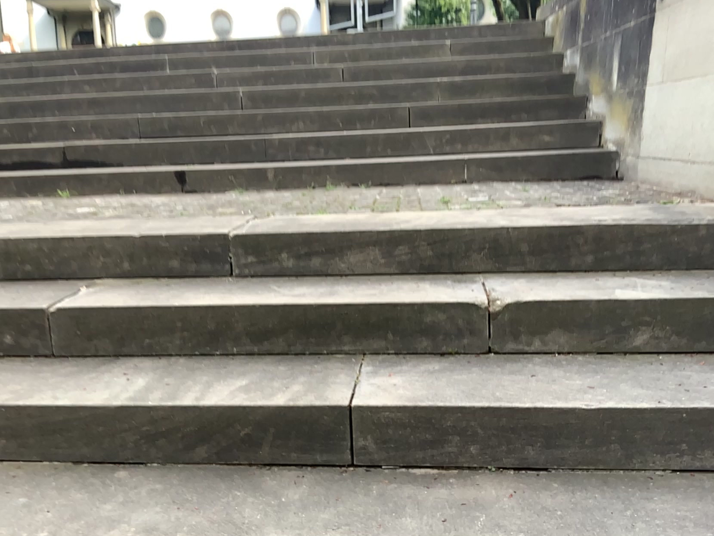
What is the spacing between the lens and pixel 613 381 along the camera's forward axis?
1.59 meters

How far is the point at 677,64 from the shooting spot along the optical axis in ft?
9.01

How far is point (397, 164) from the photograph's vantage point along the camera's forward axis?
3816 millimetres

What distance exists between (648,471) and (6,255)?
213 cm

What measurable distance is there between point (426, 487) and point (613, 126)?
2.57 meters

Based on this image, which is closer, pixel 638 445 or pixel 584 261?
pixel 638 445

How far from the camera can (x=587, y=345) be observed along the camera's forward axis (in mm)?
1776

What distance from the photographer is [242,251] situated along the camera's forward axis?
7.20 feet

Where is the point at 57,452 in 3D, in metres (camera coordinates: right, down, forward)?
(-0.72, 0.44, 1.66)

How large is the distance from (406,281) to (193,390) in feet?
2.40

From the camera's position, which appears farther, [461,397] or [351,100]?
[351,100]

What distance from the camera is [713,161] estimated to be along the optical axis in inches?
96.1

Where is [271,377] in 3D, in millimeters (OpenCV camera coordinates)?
(-214, 273, 1725)

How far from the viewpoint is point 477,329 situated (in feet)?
6.06

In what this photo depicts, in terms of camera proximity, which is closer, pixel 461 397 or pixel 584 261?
pixel 461 397

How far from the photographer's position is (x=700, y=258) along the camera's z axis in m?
1.98

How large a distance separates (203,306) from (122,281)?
40 cm

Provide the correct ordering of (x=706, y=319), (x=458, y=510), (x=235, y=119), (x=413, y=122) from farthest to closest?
(x=235, y=119) → (x=413, y=122) → (x=706, y=319) → (x=458, y=510)

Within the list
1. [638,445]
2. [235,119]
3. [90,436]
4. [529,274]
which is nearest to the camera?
[638,445]

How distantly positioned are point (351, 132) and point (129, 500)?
120 inches

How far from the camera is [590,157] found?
141 inches

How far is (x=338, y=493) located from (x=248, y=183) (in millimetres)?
2585

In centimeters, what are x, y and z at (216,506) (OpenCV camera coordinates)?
(-29, 49, 144)
